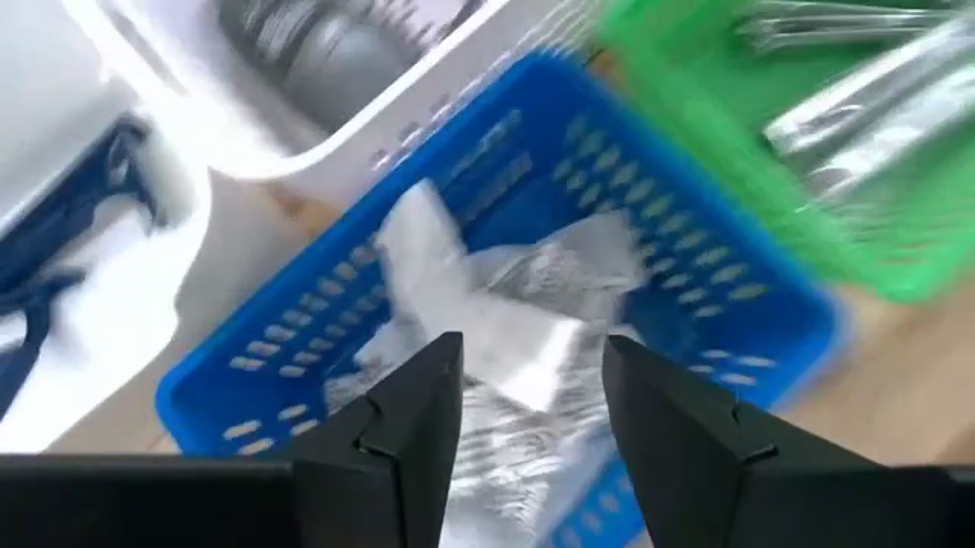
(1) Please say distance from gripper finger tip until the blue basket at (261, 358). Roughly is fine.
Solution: Around 4in, I'd say.
